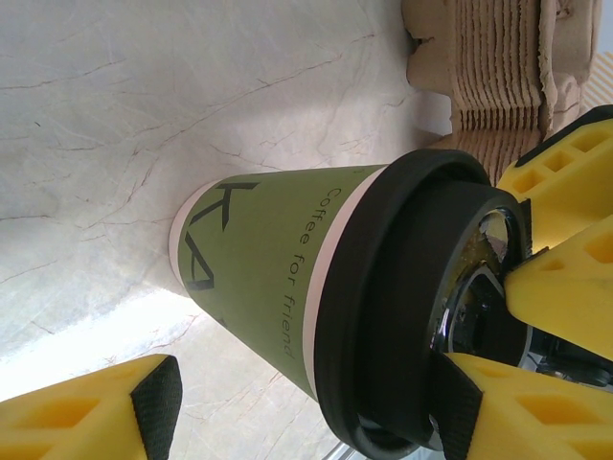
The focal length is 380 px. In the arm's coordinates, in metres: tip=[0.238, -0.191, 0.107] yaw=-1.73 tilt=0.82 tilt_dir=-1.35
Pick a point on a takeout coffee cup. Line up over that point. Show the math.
Takeout coffee cup: pixel (268, 259)
Going straight down, the gripper lands at: (304, 373)
Gap right in the image ≈ 0.004 m
Gap up in the image ≈ 0.026 m
Image right, in the arm's axes = (cos(yaw), sin(yaw)) = (cos(-1.73), sin(-1.73)) = (-0.159, -0.987)
Image up, in the arm's axes = (-sin(yaw), cos(yaw)) = (0.987, -0.159)
Move = gap right * image right + gap up * image up = 0.004 * (-0.159, -0.987) + 0.026 * (0.987, -0.159) = (0.025, -0.008) m
Goal = tip + move = (0.238, -0.191) + (0.025, -0.008) = (0.263, -0.199) m
Distance to move = sqrt(0.025^2 + (-0.008)^2) = 0.026 m
Lined up already (within 0.02 m)? 0.026 >= 0.02, so no
